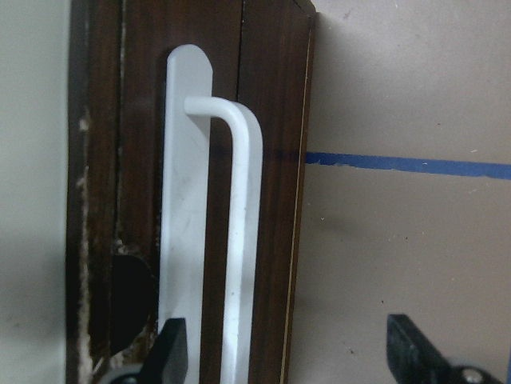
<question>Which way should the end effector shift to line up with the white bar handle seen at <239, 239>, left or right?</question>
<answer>left</answer>
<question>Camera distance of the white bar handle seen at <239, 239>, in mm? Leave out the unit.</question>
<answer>150</answer>
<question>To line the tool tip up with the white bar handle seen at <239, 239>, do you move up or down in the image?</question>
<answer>up</answer>
